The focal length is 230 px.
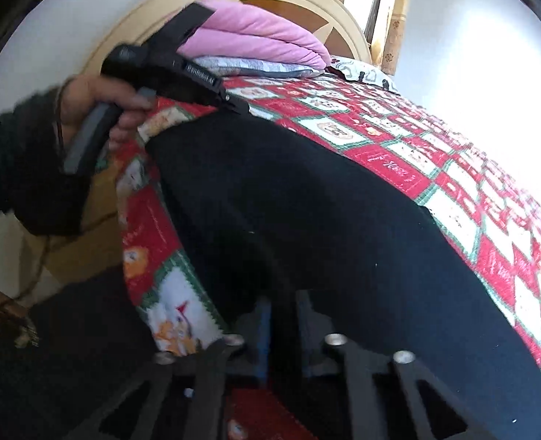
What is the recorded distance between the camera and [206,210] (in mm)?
148

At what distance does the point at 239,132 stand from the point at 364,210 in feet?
0.455

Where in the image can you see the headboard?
(336, 17)

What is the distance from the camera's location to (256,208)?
14.7 cm

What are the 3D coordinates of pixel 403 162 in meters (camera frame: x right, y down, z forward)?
(0.174, -0.080, 0.256)

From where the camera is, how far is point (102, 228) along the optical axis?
0.525m

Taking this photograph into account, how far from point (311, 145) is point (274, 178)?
2.24 inches

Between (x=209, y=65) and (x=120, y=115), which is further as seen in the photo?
(x=209, y=65)

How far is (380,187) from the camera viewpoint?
0.156 meters

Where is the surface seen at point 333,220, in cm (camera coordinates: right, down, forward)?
(3.9, 0.0, 13.5)

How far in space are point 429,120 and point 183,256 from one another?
38.27 inches

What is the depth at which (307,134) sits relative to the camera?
0.853 ft

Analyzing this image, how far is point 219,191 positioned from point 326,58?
0.798m

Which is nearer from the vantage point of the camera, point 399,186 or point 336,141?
point 399,186

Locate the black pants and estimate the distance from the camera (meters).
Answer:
[333, 212], 0.139 meters

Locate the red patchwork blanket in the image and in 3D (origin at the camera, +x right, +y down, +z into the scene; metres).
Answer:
(442, 160), at (0.332, -0.124, 0.335)

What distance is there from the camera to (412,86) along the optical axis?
1.627 metres

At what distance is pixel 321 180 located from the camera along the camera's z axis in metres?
0.156

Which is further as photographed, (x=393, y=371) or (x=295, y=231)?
(x=295, y=231)

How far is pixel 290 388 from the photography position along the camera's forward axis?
9.1 cm
